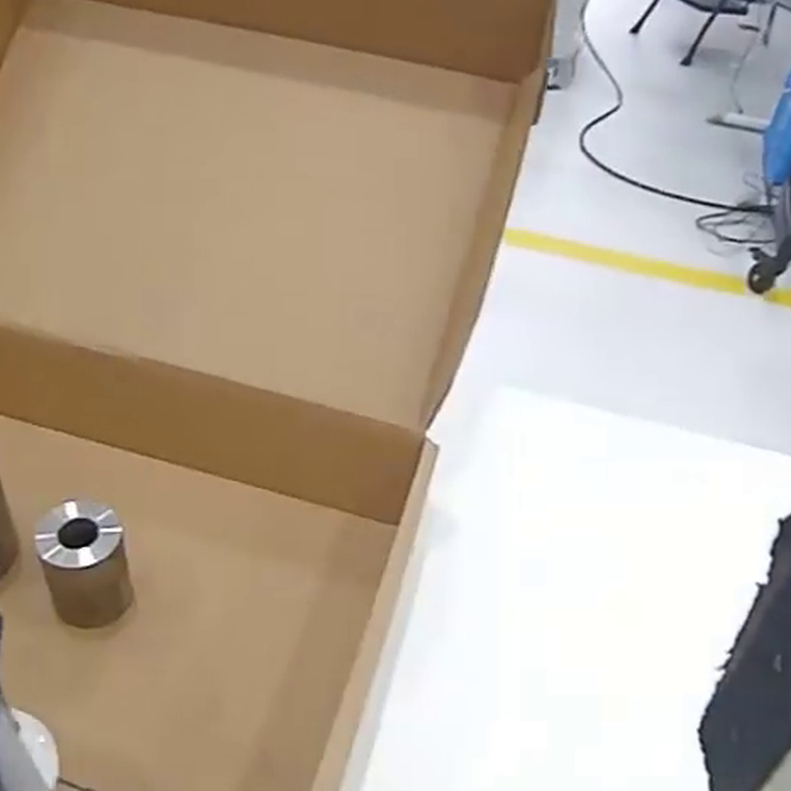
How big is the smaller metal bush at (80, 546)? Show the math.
Physical size ≈ 6.2 cm
Edges: (75, 500), (90, 629)
Size in pixels = √((90 - 75)² + (629 - 500)²) = 130 px
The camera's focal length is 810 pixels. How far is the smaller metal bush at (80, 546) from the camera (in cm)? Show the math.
Distance from the camera = focal length · physical size / size in pixels = 810 · 6.2 / 130 = 38.6 cm
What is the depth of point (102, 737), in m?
0.346
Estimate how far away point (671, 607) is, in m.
0.435
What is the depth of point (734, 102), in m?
2.990
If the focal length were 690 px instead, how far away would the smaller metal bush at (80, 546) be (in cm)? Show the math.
Distance from the camera = focal length · physical size / size in pixels = 690 · 6.2 / 130 = 32.9 cm
